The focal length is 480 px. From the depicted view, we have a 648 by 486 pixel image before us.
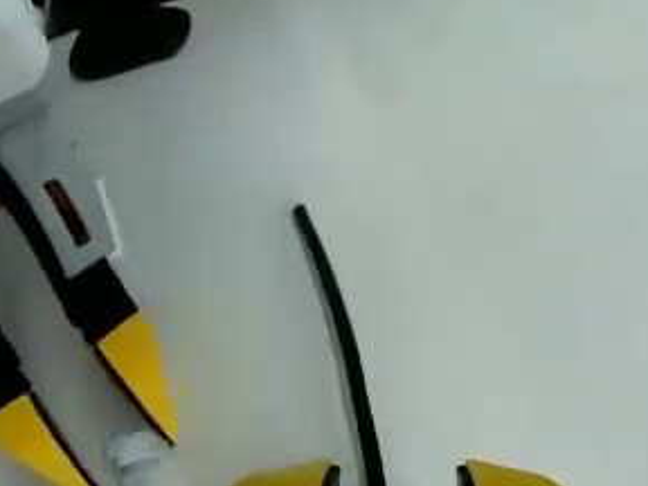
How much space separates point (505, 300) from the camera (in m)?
0.196

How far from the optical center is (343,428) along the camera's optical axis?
0.169 m

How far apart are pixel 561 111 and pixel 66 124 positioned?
32.8 centimetres

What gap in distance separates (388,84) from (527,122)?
0.090m

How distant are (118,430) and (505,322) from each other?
0.551 feet

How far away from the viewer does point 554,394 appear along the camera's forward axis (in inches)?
6.65

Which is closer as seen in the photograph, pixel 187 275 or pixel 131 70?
pixel 187 275

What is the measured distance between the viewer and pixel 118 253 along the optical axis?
16.1cm

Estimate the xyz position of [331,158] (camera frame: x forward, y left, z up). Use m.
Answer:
(0.250, -0.004, 0.045)

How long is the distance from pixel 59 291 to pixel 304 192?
130 millimetres

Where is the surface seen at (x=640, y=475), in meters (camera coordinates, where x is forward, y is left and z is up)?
(0.143, -0.124, -0.096)

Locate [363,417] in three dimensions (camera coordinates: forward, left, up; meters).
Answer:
(0.168, -0.014, -0.065)

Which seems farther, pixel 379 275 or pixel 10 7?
pixel 379 275

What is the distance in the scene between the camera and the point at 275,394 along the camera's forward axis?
7.01 inches

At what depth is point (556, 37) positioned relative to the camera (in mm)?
327

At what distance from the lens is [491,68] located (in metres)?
0.297

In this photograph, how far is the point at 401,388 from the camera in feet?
0.580

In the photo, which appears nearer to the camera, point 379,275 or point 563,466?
point 563,466

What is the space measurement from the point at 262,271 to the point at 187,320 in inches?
1.57

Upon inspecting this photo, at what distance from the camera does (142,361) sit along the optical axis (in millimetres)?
155

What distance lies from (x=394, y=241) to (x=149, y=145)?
0.155 metres

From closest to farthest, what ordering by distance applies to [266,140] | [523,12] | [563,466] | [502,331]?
[563,466] → [502,331] → [266,140] → [523,12]

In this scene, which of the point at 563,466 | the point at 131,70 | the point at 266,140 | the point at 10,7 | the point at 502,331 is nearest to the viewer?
the point at 10,7
